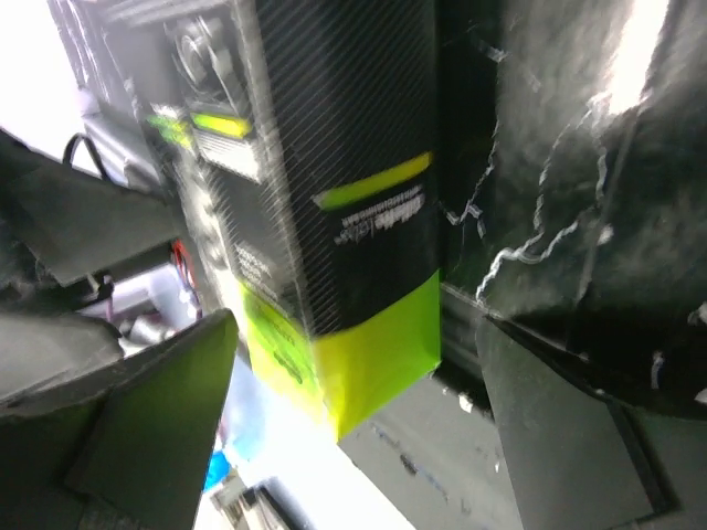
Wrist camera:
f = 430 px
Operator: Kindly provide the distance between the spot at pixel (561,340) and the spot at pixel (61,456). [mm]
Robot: ~114 millimeters
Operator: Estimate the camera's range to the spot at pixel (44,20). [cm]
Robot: Around 49.9 centimeters.
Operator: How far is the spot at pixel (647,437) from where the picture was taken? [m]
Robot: Around 0.062 meters.
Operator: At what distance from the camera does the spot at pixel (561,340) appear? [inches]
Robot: That's 4.6 inches.
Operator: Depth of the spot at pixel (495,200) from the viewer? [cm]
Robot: Depth: 11.7 centimeters.
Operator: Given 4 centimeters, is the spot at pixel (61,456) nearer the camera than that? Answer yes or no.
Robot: No
